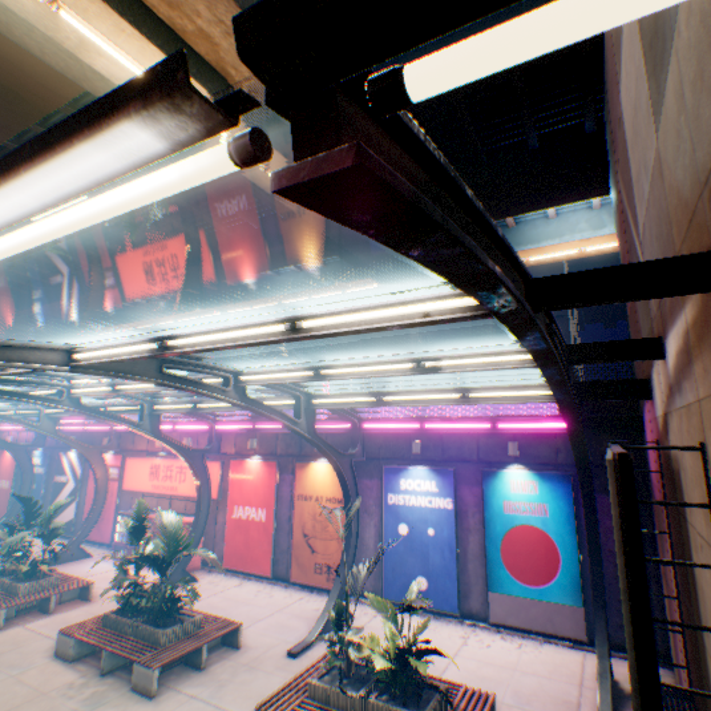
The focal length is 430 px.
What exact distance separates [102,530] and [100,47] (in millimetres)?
22590

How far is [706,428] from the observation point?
12.8ft

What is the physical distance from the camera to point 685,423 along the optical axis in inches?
195

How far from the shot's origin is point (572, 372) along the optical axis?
8079mm

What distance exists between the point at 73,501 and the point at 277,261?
57.8 feet

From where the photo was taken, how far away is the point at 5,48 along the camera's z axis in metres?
9.47

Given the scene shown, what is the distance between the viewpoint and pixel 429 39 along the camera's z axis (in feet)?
2.92

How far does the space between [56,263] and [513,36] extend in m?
30.8

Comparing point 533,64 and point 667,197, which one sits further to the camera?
point 533,64

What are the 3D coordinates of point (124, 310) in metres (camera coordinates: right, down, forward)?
(-17.98, -3.62, 34.14)

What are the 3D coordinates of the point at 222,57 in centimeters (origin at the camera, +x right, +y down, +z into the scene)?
(-266, -600, 845)

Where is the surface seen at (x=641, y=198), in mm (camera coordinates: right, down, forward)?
(4537, -2492, 6403)

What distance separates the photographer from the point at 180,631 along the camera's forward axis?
37.4 ft

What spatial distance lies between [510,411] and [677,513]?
708 cm

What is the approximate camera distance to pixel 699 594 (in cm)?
536

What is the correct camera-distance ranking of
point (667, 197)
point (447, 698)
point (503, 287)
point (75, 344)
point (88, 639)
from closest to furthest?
point (503, 287) < point (667, 197) < point (447, 698) < point (88, 639) < point (75, 344)

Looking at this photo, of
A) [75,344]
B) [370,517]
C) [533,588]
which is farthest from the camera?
[75,344]

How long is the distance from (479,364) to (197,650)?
33.3ft

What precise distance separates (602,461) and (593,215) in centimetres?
1100

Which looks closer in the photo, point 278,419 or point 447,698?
point 447,698

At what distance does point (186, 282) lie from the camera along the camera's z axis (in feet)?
79.1

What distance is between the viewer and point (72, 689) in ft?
33.8

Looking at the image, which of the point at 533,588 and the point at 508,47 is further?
the point at 533,588
